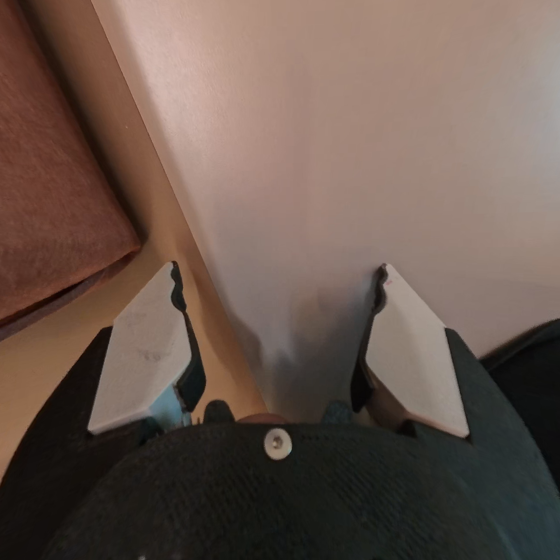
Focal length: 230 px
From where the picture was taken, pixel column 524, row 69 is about 12.9 centimeters away.
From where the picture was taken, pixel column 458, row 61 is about 12.3 centimeters away.
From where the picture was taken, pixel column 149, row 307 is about 9.2 centimeters away.
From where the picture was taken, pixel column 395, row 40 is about 11.7 centimeters away.
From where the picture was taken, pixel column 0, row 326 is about 8.1 centimeters away.
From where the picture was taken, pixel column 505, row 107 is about 13.3 centimeters away.
